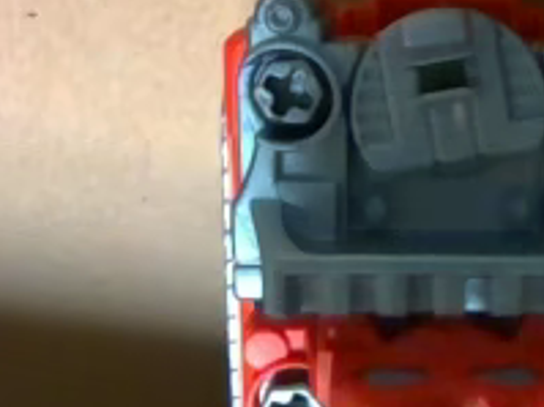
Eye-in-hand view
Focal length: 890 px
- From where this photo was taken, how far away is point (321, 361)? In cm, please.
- 11.8 cm from the camera.
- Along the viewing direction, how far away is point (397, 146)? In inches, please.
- It's 4.6 in away.
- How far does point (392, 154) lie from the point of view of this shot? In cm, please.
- Somewhere near 11.6 cm.
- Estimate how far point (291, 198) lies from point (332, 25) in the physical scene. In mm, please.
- That's roughly 25 mm.
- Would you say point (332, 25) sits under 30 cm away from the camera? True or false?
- True
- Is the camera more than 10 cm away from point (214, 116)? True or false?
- True
